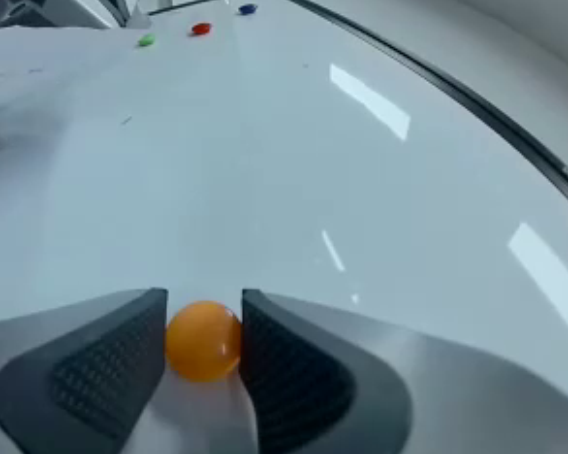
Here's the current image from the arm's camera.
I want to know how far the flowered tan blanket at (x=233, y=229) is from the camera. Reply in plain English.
No flowered tan blanket in view, so I can't say.

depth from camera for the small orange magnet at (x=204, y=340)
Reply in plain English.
Looking through the camera, the small orange magnet at (x=204, y=340) is about 0.119 m away.

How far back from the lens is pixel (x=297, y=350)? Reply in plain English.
The estimated depth of pixel (x=297, y=350) from the camera is 0.087 m.

